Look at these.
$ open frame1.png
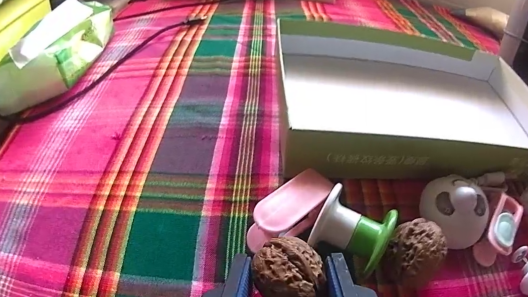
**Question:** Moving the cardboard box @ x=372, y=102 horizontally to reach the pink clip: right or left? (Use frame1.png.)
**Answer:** left

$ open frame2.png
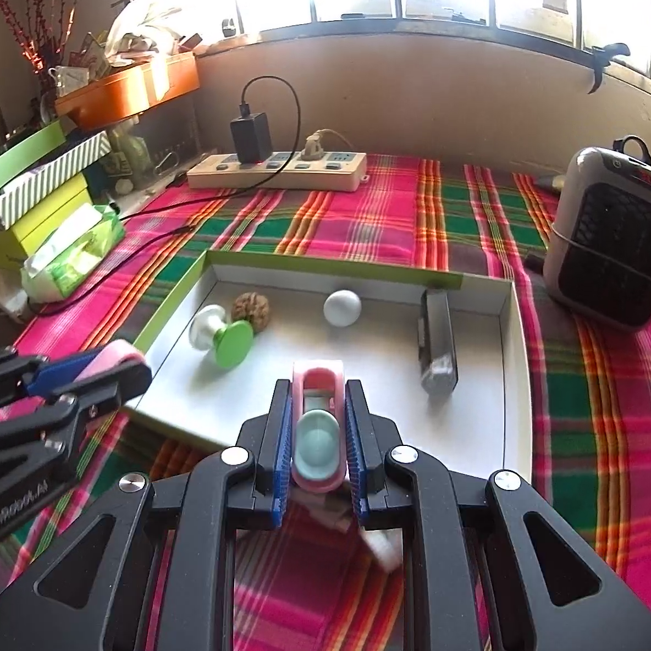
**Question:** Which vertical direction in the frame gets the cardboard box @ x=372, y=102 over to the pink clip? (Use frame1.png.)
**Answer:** down

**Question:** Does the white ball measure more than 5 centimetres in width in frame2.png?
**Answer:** no

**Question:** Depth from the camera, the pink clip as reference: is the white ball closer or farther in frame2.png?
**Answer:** farther

